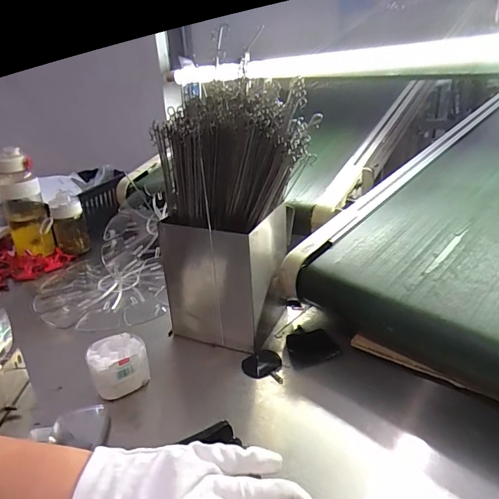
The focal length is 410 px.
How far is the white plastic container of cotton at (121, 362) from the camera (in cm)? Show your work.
Edges: (109, 336), (128, 394)
Physical size ~ 8.8 cm
Apparent size = sqrt((128 - 109)**2 + (394 - 336)**2) = 61 px
Depth = focal length * physical size / apparent size = 410 * 8.8 / 61 = 59.1 cm
